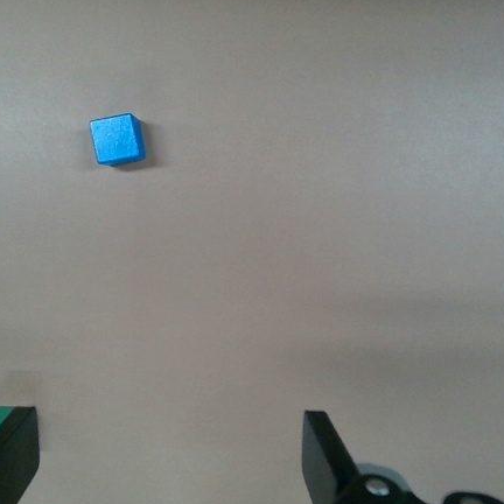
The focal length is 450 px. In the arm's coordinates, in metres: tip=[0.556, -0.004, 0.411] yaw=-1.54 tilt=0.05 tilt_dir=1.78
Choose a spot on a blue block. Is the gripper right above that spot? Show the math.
Blue block: pixel (117, 133)
Where the gripper would land: (209, 263)
Error right in the picture ≈ -0.100 m
Error up in the picture ≈ 0.155 m
Picture right, in the arm's axes = (cos(yaw), sin(yaw)) = (cos(-1.54), sin(-1.54)) = (0.031, -1.000)
Picture up, in the arm's axes = (-sin(yaw), cos(yaw)) = (1.000, 0.031)
Move = error right × picture right + error up × picture up = -0.100 × (0.031, -1.000) + 0.155 × (1.000, 0.031) = (0.152, 0.105) m
New position = tip + move = (0.556, -0.004) + (0.152, 0.105) = (0.708, 0.101) m
Length of the move = √(0.152² + 0.105²) = 0.185 m
Lined up (within 0.02 m)? 0.185 ≥ 0.02, so no
